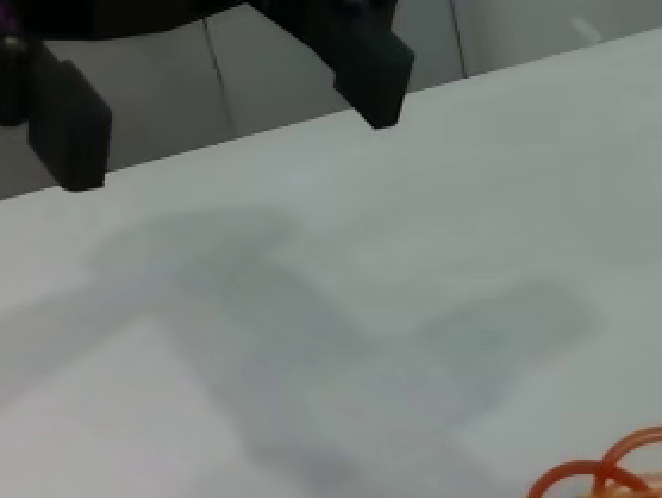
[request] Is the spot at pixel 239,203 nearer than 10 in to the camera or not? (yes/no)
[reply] No.
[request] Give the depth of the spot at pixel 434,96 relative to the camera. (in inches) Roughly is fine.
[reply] Maybe 30 in.
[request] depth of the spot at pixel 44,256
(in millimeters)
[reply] The depth is 673 mm.
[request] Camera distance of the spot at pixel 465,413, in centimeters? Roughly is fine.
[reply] I'd estimate 50 cm.
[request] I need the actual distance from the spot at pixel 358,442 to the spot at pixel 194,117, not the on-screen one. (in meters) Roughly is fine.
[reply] Somewhere around 1.53 m.
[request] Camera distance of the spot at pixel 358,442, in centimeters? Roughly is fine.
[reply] Around 50 cm.
